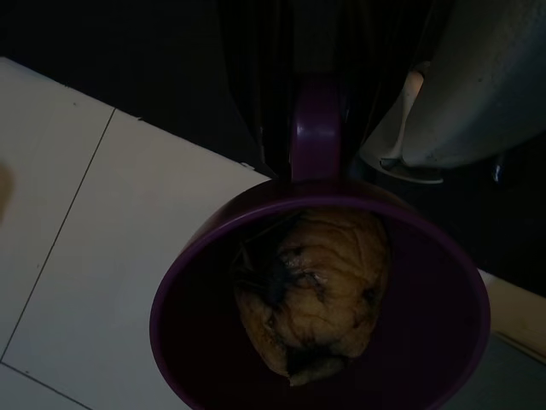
- How far is the purple cup seen at column 324, row 299 from where the picture was taken?
(a) 19.2 centimetres (b) 5.7 centimetres (c) 3.1 centimetres (d) 10.5 centimetres
- d
- Depth-wise, which is further back, the point at column 98, row 308 or the point at column 296, row 110?
(a) the point at column 98, row 308 (b) the point at column 296, row 110
- a
- Depth check: is the point at column 322, row 193 in front of the point at column 75, row 111 from the camera's point of view?
(a) No (b) Yes
- b
- Calculate the distance from the purple cup seen at column 324, row 299 to the point at column 75, row 111.
(a) 74.7 centimetres (b) 151.6 centimetres
- a
- what depth is the point at column 62, row 131 at
(a) 68.3 centimetres (b) 47.9 centimetres (c) 33.6 centimetres (d) 97.4 centimetres
- a
- Next: depth of the point at column 168, row 150 minus depth of the point at column 469, row 264.
(a) 56.6 centimetres (b) 32.2 centimetres (c) 175.1 centimetres (d) 99.5 centimetres
- a
